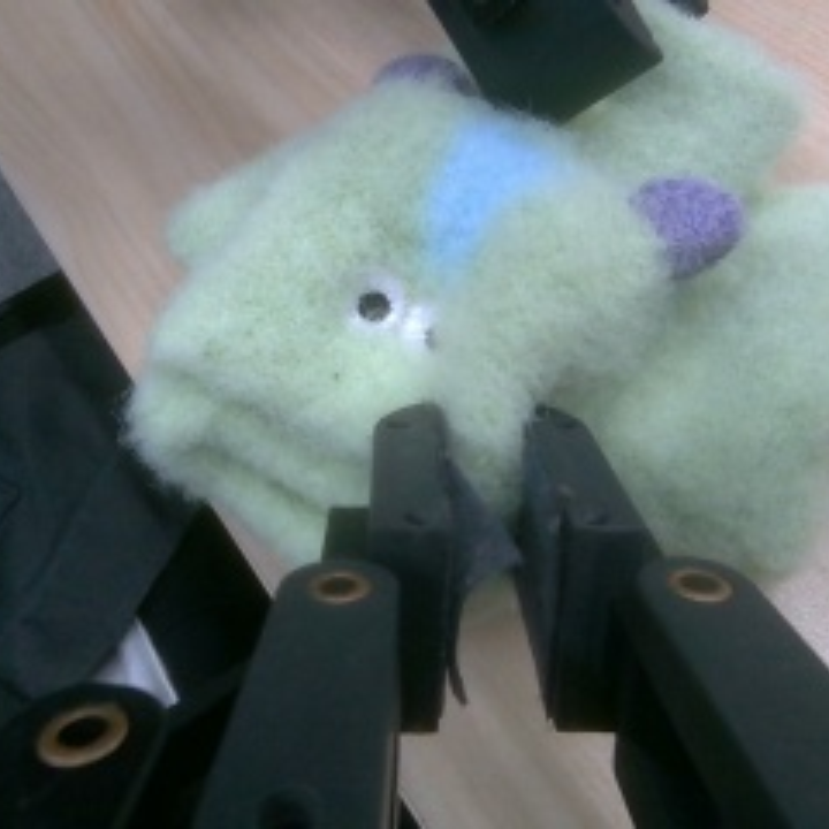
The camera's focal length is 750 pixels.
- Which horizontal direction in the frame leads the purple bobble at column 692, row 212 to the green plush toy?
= left
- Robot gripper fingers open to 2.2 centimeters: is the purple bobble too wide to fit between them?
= Nope.
